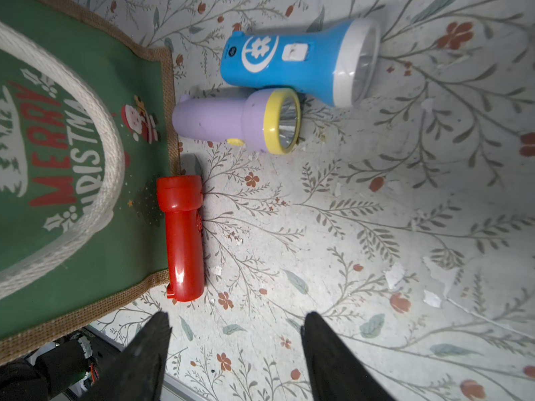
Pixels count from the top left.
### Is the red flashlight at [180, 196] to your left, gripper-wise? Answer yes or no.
Yes.

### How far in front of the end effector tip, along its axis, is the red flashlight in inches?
5.1

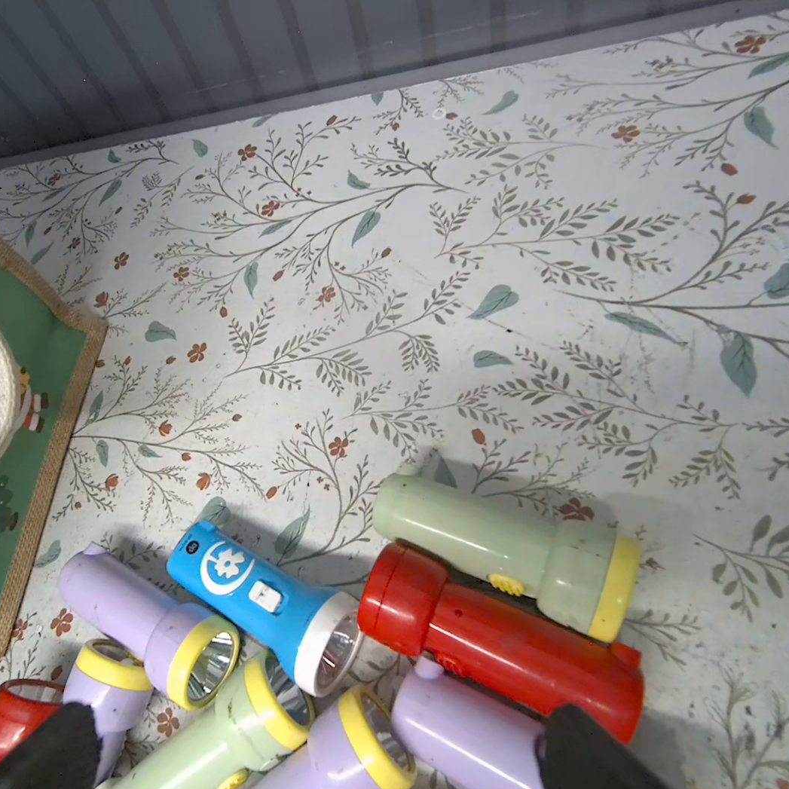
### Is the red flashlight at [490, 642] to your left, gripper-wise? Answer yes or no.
No.

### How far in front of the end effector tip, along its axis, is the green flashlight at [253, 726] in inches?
3.6

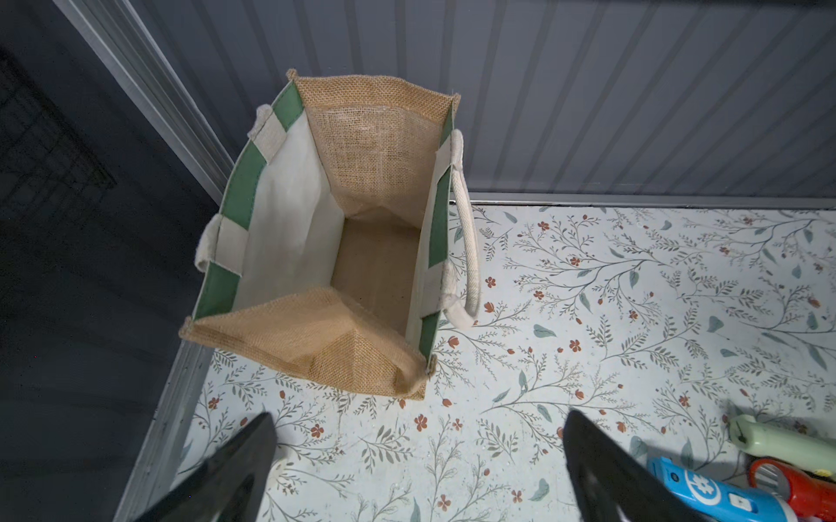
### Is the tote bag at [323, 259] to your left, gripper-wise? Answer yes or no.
Yes.

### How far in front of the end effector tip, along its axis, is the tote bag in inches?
12.7

